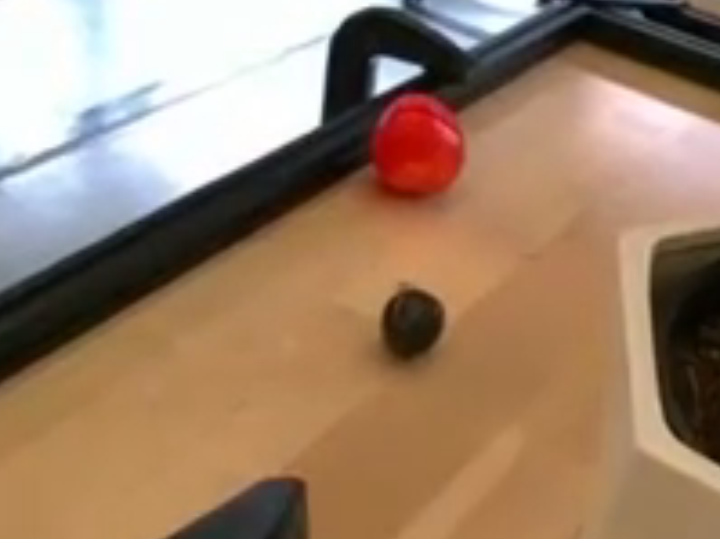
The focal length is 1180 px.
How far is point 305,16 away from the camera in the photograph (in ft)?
8.334

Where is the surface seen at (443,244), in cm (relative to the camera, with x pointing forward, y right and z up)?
(50.9, 3.7, 1.0)

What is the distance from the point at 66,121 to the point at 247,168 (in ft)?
5.352

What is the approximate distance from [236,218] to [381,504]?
0.527 feet

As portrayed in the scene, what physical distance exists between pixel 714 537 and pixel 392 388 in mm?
224

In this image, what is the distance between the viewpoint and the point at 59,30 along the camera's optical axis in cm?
234.3

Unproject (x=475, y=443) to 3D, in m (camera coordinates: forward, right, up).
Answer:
(0.407, 0.041, -0.061)

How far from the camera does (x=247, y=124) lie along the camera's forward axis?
2.126m

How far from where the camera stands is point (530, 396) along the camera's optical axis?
43.0 centimetres

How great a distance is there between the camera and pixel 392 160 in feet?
1.726

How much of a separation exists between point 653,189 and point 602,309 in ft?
0.379

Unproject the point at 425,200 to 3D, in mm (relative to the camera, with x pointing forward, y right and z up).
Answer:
(537, 31, 31)

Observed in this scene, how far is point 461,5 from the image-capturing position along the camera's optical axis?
2657 millimetres

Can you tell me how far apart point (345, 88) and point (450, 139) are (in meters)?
0.127

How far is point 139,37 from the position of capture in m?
2.357

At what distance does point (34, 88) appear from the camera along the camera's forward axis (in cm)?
214.1

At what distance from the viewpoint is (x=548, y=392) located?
1.424ft
